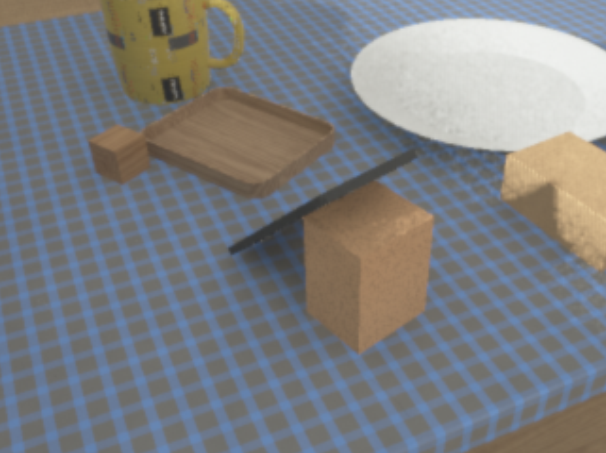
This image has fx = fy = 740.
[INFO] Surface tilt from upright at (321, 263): 0°
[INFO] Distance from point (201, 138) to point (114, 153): 0.10 meters
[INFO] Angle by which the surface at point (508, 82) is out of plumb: 90°
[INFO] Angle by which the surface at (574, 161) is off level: 0°
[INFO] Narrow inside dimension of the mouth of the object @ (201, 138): 0.11 meters
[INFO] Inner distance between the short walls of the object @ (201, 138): 0.14 meters
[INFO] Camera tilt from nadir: 52°
